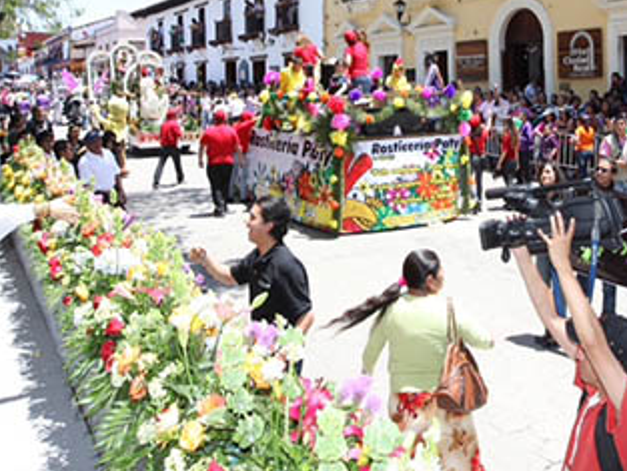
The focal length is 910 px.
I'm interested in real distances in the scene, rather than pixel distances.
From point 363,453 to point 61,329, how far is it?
344cm

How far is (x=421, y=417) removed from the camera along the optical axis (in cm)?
359

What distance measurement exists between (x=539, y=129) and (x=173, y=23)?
34619mm

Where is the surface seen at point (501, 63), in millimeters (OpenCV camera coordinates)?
(4153, -3798, 19597)

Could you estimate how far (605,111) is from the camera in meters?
14.9

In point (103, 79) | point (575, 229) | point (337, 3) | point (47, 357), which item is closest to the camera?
point (575, 229)

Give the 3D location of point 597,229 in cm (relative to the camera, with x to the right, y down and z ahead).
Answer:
(98, -2, 305)

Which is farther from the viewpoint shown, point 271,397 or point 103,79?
point 103,79

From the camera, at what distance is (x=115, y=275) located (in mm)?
4893

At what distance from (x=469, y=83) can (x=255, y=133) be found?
8612mm

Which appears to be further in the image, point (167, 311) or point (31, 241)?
point (31, 241)

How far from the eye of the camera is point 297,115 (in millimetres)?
11438

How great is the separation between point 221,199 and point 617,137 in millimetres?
5728

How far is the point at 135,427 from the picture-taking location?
3393 millimetres

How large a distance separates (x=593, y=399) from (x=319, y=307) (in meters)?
5.49

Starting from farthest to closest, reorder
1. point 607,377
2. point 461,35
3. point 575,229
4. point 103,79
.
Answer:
point 103,79, point 461,35, point 575,229, point 607,377

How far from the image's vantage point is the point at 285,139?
1242cm

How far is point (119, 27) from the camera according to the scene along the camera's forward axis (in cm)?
3625

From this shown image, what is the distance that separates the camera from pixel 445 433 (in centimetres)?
359

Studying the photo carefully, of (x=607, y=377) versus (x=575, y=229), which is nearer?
(x=607, y=377)

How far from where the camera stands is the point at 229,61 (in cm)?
3810

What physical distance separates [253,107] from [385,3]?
32.5 ft

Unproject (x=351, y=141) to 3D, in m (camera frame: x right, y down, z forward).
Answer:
(0.48, -1.15, 11.07)
